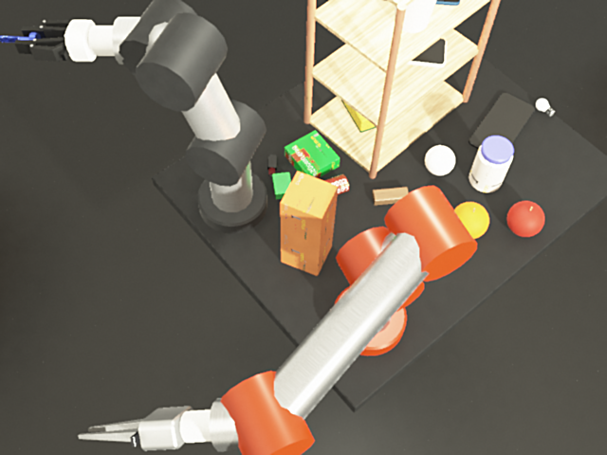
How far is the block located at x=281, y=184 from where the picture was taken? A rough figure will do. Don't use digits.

one hundred forty-three centimetres

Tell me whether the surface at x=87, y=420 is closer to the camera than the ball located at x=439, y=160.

no

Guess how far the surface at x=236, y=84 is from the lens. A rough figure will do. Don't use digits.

two hundred fifty-eight centimetres

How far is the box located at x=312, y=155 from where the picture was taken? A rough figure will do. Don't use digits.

one hundred forty-five centimetres

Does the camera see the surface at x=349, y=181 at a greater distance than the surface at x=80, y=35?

yes

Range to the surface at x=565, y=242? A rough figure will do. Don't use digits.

two hundred thirty centimetres

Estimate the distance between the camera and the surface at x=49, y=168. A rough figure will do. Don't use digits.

two hundred forty centimetres

